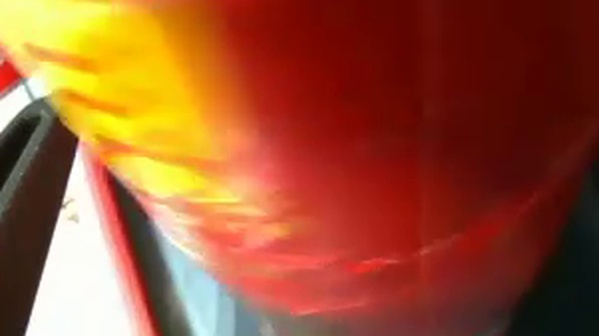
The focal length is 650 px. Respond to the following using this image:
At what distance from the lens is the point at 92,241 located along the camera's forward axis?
193 millimetres

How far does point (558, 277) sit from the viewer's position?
0.516 feet

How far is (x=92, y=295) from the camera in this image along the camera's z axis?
186mm

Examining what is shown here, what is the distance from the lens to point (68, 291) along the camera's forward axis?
19.0cm

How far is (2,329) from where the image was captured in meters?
0.090

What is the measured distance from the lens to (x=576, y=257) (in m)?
0.158

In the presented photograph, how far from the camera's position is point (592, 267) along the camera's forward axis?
0.512 ft

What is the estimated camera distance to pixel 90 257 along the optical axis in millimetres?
191

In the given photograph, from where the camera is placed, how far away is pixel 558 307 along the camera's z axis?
0.154 meters
